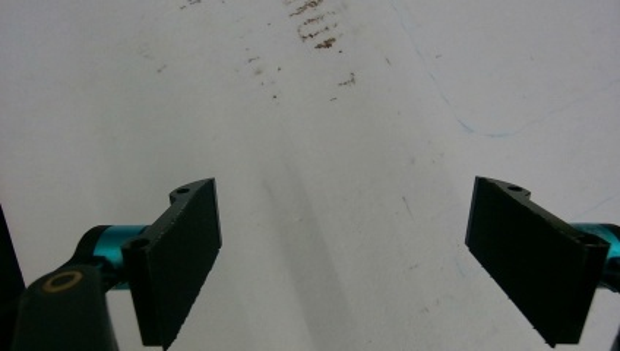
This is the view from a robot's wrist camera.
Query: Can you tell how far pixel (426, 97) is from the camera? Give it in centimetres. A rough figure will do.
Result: Looks like 23 centimetres.
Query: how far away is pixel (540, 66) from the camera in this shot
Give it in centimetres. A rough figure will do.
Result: Somewhere near 24 centimetres.
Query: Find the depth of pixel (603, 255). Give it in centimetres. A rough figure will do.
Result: It's roughly 6 centimetres from the lens.
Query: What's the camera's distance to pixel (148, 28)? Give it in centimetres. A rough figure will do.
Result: Maybe 23 centimetres.
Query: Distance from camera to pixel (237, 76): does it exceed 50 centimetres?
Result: no
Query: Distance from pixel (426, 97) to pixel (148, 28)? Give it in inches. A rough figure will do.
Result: Approximately 8 inches.
